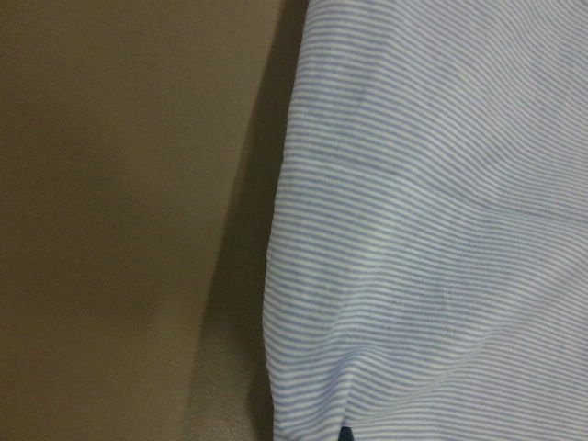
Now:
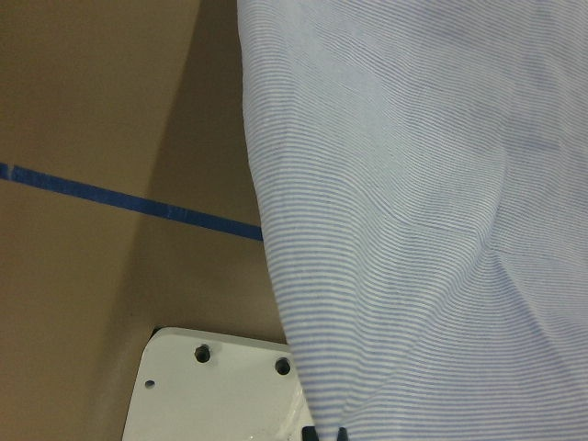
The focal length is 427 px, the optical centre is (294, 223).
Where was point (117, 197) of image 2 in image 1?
out of view
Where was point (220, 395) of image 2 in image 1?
out of view
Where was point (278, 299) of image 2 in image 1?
moved
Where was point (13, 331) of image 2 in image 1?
out of view
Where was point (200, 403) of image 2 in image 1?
out of view
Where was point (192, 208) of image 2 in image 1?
out of view
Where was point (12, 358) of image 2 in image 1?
out of view
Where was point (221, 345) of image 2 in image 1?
out of view
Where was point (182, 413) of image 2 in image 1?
out of view
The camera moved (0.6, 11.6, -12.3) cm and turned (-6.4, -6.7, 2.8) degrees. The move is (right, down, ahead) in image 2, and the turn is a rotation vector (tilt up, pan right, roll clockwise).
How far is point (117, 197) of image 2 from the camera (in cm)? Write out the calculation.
In image 1: out of view, so can't triangulate
Depth ≈ 28.5 cm
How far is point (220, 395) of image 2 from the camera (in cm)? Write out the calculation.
In image 1: out of view, so can't triangulate
Depth ≈ 30.5 cm
